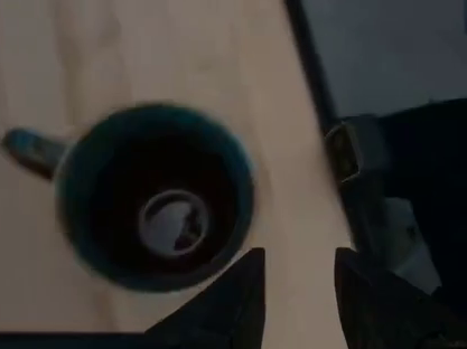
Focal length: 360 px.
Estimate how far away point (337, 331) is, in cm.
29.8
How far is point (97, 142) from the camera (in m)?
0.178
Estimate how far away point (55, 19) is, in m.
0.301
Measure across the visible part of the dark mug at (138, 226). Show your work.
Physical size ≈ 8.9 cm
Edge pixels: (117, 112), (150, 290)
Size in the image = √((150 − 117)² + (290 − 112)²) = 181 px
